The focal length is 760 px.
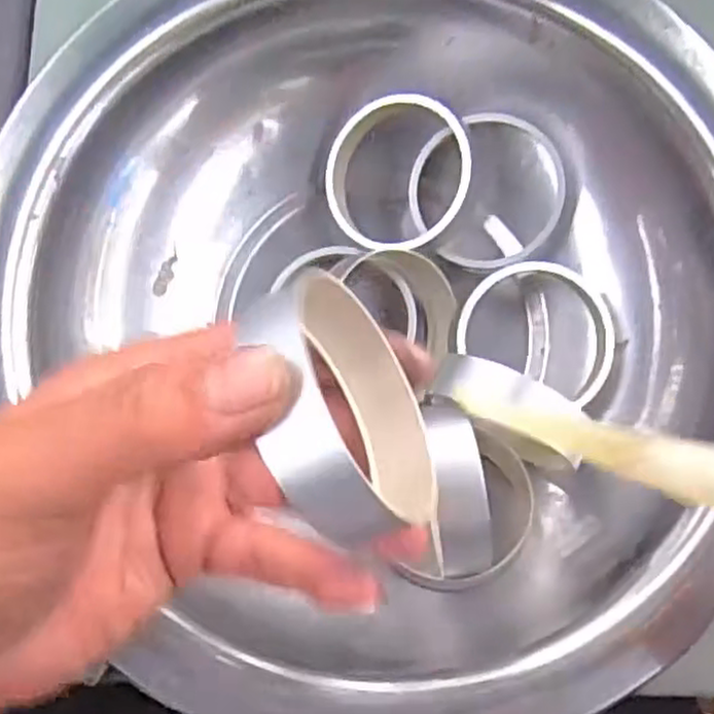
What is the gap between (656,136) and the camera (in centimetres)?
29.4

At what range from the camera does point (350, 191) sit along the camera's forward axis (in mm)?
346

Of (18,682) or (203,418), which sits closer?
(203,418)

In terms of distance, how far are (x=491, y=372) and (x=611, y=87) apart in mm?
122

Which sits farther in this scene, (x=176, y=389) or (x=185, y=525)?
(x=185, y=525)

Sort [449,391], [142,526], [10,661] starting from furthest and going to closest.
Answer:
1. [449,391]
2. [142,526]
3. [10,661]

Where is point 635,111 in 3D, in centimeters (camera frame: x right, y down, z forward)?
(10.9, -9.6, 29.6)

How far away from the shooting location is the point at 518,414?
284mm

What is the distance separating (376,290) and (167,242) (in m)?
0.104

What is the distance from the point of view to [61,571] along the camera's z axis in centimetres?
16.8

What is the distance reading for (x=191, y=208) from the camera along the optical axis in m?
0.299

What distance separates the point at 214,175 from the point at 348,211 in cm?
6.8

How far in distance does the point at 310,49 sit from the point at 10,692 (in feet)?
0.825

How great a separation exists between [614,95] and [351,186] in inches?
4.61

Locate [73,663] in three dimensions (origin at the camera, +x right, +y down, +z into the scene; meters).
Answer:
(-0.076, 0.082, 0.204)

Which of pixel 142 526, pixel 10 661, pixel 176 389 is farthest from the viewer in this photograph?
pixel 142 526

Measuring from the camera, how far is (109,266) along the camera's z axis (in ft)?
0.931

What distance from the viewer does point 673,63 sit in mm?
297

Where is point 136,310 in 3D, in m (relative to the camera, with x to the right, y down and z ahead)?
(-0.084, -0.018, 0.288)

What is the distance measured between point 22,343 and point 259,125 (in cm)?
12.7

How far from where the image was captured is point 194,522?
0.219 metres

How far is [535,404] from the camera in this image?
28.3 cm

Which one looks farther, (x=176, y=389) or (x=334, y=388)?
(x=334, y=388)
